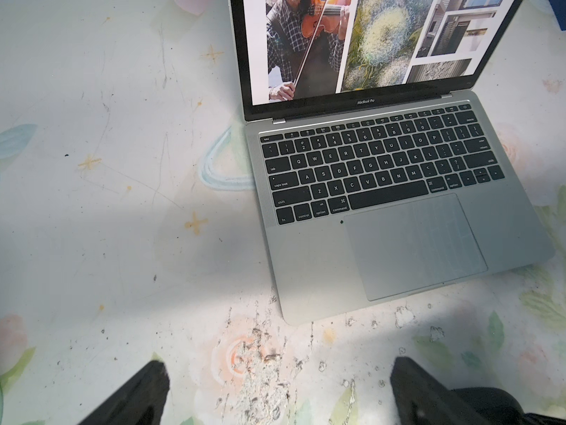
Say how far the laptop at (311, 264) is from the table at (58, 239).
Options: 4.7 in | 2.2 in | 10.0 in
10.0 in
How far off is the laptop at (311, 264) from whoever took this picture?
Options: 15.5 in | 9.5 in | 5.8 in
9.5 in
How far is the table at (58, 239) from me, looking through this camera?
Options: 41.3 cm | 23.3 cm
23.3 cm
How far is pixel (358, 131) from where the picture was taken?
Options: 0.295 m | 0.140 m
0.295 m
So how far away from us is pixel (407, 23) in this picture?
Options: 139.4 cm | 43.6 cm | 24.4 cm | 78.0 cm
24.4 cm
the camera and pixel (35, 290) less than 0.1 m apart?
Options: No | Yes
No
